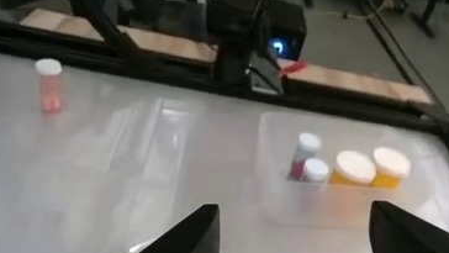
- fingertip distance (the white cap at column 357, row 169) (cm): 32.4
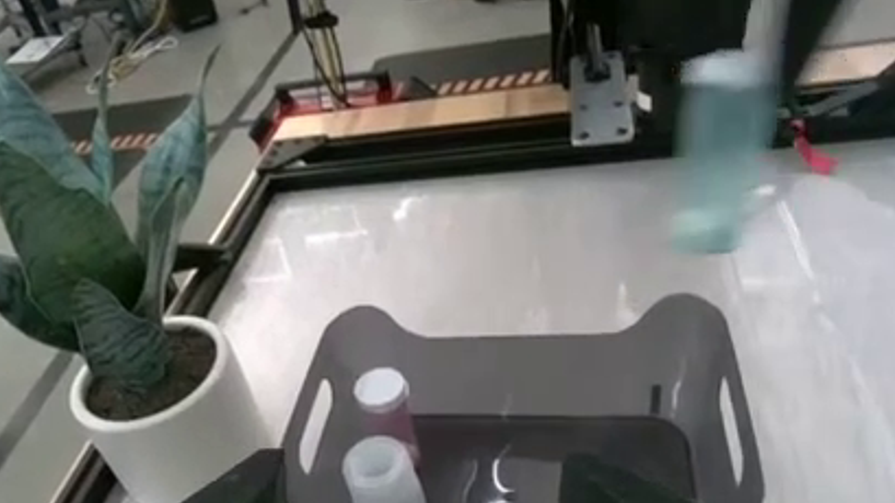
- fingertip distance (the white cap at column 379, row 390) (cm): 25.0
